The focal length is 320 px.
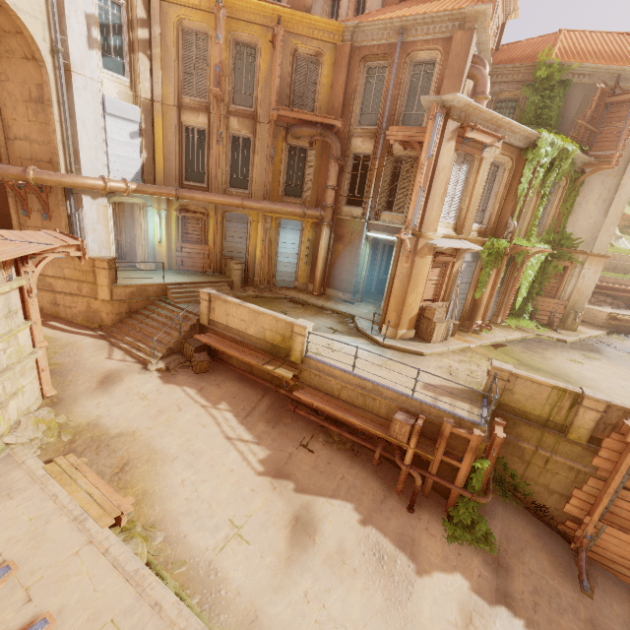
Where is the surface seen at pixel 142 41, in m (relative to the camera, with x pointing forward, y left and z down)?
(13.65, 7.49, -11.84)

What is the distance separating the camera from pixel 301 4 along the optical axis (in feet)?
53.1

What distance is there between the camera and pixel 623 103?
49.1ft

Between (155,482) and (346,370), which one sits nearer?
(155,482)

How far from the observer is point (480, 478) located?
28.5 feet

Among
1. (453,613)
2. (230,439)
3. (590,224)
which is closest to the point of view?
(453,613)

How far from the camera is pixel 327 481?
9750 mm

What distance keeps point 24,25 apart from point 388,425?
58.4ft

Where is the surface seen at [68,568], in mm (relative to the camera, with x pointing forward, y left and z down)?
(6047, 4734, 4866)

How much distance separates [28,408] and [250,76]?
54.3 feet

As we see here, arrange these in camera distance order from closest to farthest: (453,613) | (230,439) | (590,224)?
1. (453,613)
2. (230,439)
3. (590,224)

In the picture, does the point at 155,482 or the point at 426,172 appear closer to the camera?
the point at 155,482

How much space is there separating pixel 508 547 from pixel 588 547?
2426 mm

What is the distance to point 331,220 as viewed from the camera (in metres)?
17.1

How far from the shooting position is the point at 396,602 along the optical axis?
7.46 m

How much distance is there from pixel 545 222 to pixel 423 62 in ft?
34.5

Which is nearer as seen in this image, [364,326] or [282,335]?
[282,335]

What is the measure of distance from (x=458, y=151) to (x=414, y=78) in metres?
5.16

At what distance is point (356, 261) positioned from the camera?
680 inches

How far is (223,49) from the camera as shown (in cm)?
1452

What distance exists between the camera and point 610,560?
9148 millimetres

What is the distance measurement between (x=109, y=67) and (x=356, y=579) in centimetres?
2026

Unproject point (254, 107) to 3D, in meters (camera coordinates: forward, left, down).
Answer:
(15.74, 3.03, -10.36)
